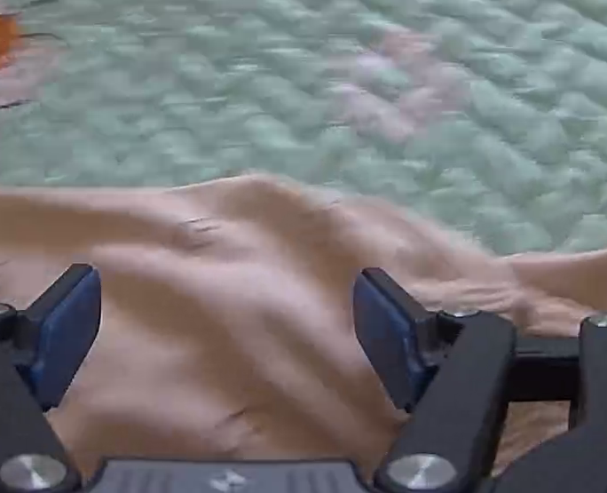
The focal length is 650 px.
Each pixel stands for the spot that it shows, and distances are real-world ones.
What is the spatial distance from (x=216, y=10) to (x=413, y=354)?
0.22 m

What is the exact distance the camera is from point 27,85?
0.32 meters

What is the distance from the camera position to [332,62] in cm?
24.4

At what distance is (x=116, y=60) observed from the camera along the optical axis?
29.5 cm

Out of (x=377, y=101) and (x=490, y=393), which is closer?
(x=490, y=393)

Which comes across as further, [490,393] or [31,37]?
[31,37]

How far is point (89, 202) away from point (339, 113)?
9.4 centimetres

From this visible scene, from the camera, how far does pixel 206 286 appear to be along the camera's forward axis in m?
0.19

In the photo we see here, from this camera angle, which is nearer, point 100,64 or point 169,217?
point 169,217

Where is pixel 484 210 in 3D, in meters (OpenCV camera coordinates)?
(0.056, -0.010, 0.200)

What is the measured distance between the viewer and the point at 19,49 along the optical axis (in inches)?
13.14

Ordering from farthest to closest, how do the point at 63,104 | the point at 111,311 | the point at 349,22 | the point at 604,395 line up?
1. the point at 63,104
2. the point at 349,22
3. the point at 111,311
4. the point at 604,395

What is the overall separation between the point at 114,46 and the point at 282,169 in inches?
4.97

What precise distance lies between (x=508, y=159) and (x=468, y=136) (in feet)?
0.05

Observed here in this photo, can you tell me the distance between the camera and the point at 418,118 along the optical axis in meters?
0.22

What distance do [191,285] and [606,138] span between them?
0.442ft

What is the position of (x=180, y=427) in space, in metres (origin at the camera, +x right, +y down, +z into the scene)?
(-0.033, 0.052, 0.180)

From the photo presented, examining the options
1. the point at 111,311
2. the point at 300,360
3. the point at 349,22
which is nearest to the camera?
the point at 300,360

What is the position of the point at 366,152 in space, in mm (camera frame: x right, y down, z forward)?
(21, -32, 223)

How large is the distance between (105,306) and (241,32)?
133 mm

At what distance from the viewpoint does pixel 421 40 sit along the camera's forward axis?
0.760 ft

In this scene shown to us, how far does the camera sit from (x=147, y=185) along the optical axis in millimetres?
256

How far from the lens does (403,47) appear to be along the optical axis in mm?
233
